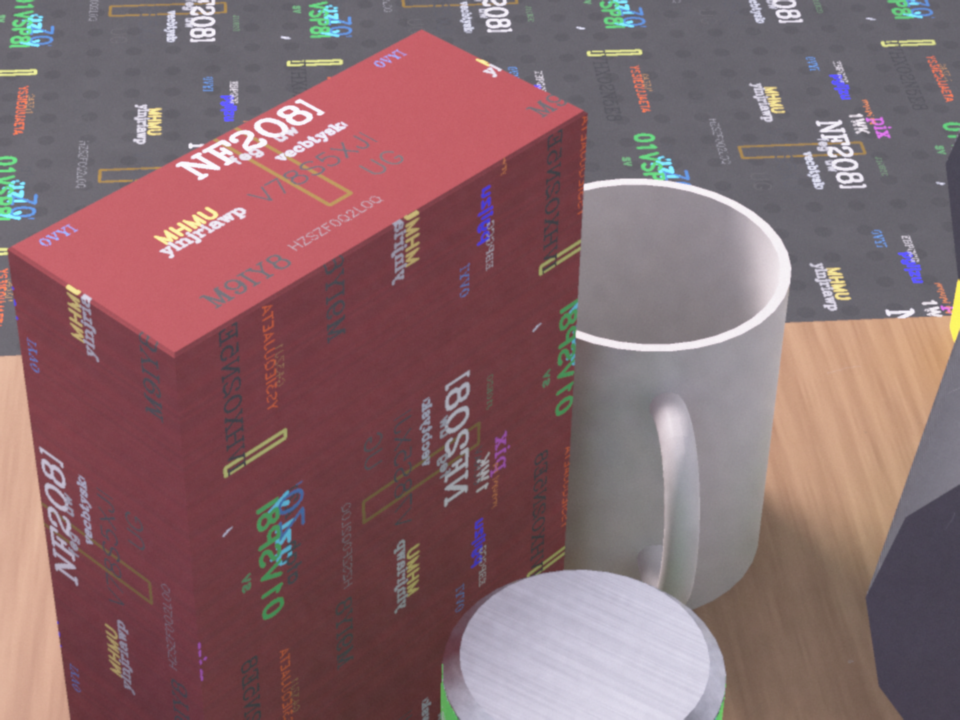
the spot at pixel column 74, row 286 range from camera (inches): 21
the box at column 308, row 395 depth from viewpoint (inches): 22
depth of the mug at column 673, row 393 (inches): 27
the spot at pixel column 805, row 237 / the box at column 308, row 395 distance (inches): 79
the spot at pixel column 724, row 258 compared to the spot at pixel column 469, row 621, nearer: spot at pixel column 469, row 621
